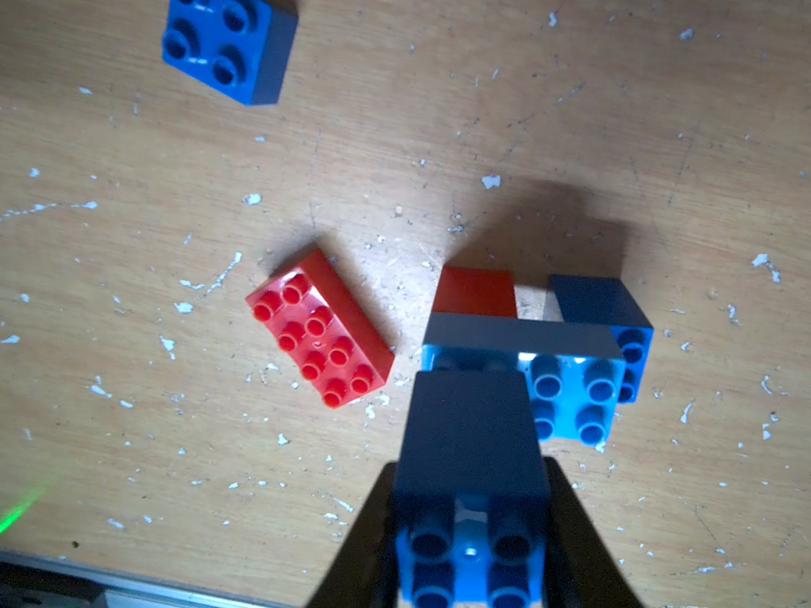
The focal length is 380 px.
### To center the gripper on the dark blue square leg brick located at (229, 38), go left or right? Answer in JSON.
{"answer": "left"}

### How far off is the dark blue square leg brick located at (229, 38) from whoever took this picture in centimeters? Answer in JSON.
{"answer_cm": 12.7}

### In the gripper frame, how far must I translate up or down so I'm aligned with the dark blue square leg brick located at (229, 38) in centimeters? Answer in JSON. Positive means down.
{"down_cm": -9.4}

